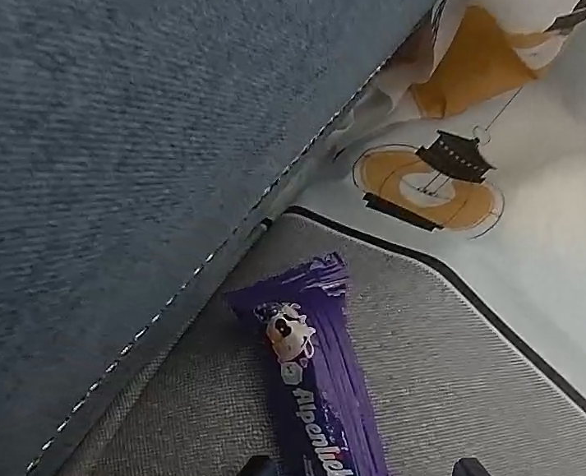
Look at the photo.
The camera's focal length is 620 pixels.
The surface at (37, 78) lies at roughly 6.4 centimeters from the camera.
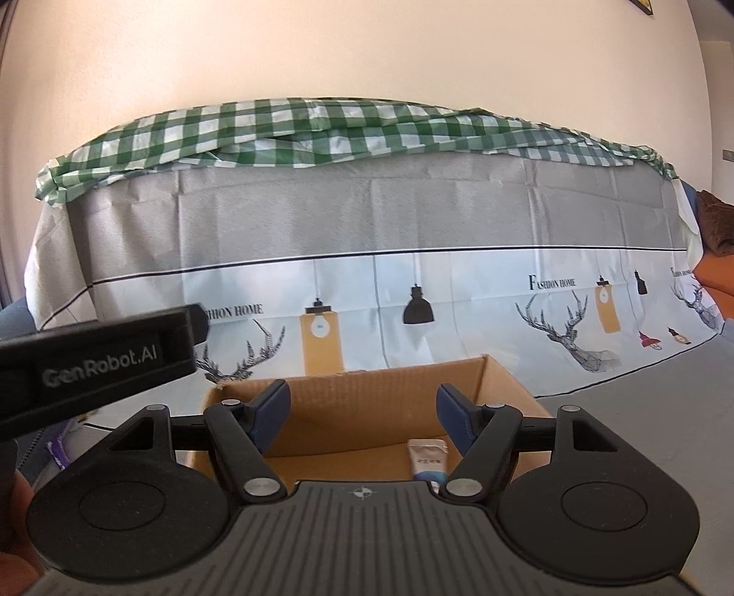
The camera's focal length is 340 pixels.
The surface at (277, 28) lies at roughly 54.7 centimeters from the camera.
